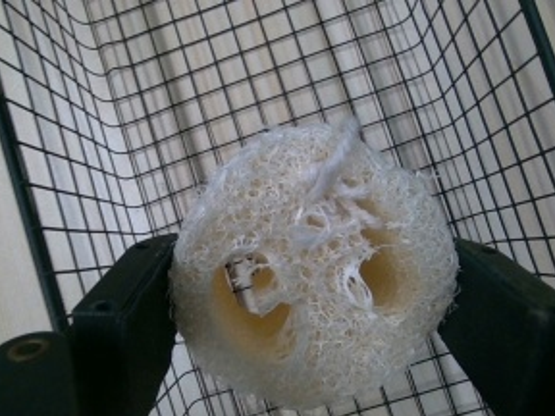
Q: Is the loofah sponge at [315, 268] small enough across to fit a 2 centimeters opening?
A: no
